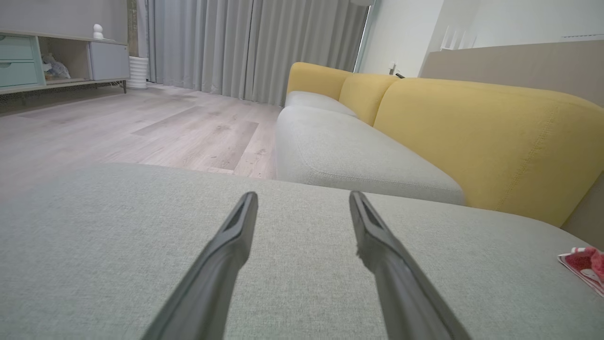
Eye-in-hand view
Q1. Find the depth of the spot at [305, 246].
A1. Approximately 26.6 centimetres.

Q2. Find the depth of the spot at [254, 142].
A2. Approximately 177.0 centimetres.

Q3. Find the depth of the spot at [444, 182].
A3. Approximately 71.8 centimetres.

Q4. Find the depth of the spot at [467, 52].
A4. Approximately 129.4 centimetres.

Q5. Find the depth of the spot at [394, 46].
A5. Approximately 223.3 centimetres.

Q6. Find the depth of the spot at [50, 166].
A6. Approximately 95.0 centimetres.

